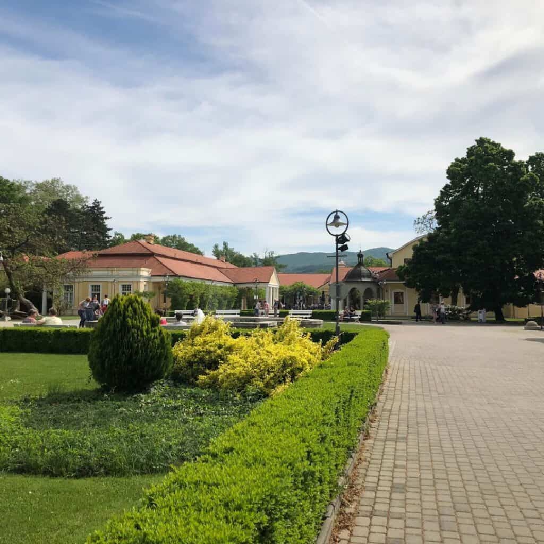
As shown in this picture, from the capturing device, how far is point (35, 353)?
16.5m

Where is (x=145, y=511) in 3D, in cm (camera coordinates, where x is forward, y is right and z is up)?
(246, -63, -120)

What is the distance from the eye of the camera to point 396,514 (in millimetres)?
4297

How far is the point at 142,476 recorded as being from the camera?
194 inches

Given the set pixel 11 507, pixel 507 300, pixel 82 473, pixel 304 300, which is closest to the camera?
pixel 11 507

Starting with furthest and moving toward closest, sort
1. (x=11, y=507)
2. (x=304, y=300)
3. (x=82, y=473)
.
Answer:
(x=304, y=300) > (x=82, y=473) > (x=11, y=507)

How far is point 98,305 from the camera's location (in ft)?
83.0

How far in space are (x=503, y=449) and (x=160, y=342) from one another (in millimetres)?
5752

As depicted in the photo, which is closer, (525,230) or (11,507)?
(11,507)

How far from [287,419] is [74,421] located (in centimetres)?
392

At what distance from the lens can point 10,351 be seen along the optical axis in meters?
17.0

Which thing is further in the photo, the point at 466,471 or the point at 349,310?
the point at 349,310

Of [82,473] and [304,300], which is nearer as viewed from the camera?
[82,473]

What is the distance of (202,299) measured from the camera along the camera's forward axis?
50.4 metres

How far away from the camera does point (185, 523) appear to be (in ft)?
7.61

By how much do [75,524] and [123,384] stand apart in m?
4.97

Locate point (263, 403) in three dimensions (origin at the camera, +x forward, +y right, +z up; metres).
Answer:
(5.14, -0.09, -1.38)

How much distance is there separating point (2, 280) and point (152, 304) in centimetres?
1384

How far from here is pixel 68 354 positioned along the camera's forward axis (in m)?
16.4

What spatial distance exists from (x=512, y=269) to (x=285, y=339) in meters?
32.5

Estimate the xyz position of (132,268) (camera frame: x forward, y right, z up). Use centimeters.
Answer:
(4956, -1413, 40)

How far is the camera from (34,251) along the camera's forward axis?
3709cm

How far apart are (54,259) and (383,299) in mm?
31835
